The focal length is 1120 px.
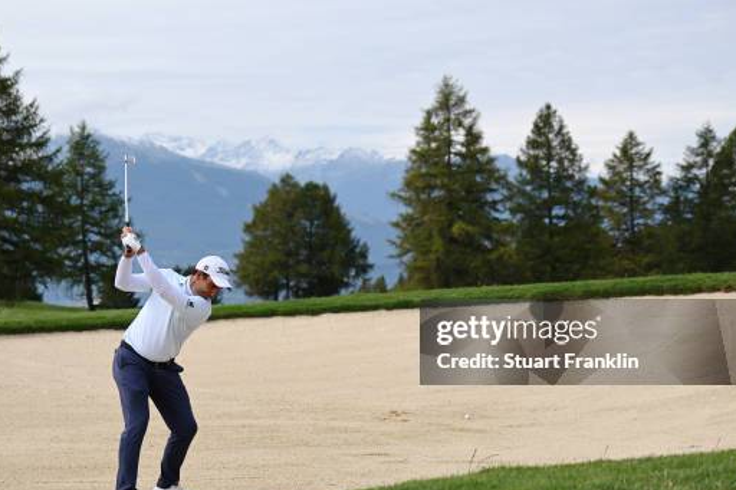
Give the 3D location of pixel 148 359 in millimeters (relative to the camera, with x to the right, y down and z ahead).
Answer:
(-1782, 935, 9061)

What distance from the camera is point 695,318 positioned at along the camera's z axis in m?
20.1

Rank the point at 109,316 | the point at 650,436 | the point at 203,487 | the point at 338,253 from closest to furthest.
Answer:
the point at 203,487 → the point at 650,436 → the point at 109,316 → the point at 338,253

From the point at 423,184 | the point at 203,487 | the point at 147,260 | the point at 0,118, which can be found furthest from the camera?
the point at 423,184

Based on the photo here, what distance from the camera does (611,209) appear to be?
6763cm

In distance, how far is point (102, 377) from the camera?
2012 cm

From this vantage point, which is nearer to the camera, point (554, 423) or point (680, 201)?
point (554, 423)

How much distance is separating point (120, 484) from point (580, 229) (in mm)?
55612

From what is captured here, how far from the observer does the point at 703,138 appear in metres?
69.3

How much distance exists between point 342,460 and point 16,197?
1378 inches

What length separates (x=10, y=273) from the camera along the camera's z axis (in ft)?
145

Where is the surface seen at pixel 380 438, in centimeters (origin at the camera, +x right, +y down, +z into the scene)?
(15, 242, 1399)

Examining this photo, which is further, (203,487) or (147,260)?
(203,487)

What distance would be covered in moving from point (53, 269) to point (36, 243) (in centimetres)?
137

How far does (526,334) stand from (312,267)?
5438 cm

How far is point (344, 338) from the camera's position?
22246 millimetres

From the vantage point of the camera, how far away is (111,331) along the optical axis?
945 inches

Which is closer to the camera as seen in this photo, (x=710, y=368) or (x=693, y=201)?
(x=710, y=368)

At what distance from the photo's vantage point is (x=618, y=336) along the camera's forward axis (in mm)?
19488

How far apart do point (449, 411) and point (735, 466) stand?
760cm

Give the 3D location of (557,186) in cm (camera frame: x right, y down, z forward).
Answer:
(1077, -336, 6409)

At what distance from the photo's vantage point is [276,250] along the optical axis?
73.8m

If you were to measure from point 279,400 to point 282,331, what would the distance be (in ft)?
17.4
